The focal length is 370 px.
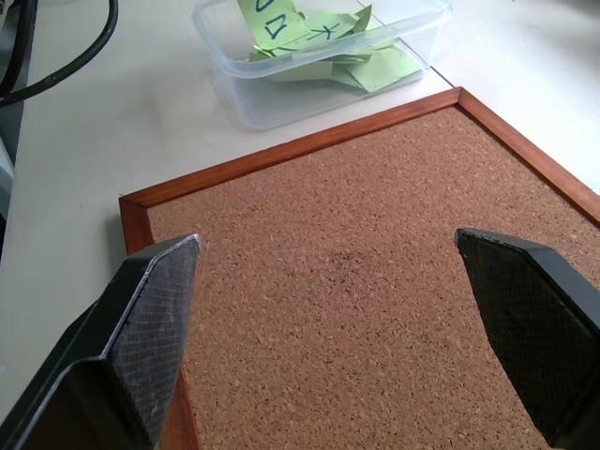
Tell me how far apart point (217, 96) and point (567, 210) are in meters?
0.278

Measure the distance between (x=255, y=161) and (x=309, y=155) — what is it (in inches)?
1.63

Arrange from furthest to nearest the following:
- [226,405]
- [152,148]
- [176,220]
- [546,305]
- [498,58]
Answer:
[498,58]
[152,148]
[176,220]
[226,405]
[546,305]

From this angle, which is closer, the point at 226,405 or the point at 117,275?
the point at 117,275

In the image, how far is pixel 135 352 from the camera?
0.063 metres

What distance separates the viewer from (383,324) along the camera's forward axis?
7.70 inches

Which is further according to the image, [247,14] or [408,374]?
[247,14]

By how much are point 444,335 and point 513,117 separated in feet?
0.655

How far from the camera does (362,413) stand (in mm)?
170

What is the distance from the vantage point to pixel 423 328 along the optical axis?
7.58 inches

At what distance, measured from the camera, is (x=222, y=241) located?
0.772ft

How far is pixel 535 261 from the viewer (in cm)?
7.0

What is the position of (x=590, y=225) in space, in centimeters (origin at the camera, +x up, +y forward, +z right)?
(-0.1, 22.6, 18.4)

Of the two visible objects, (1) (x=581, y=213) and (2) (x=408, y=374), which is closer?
(2) (x=408, y=374)

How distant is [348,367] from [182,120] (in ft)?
0.759

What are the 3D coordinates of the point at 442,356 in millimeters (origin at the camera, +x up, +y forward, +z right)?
(-66, 183, 74)

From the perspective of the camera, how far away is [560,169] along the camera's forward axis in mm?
252

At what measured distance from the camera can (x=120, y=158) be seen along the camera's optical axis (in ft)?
0.905

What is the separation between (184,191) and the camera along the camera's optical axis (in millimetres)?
259

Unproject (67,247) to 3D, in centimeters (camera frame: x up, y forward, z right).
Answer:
(-1.4, 22.6, -14.1)

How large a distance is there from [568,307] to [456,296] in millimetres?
150

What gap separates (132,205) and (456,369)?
0.218 m

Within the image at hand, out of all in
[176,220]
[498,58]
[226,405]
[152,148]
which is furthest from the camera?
[498,58]
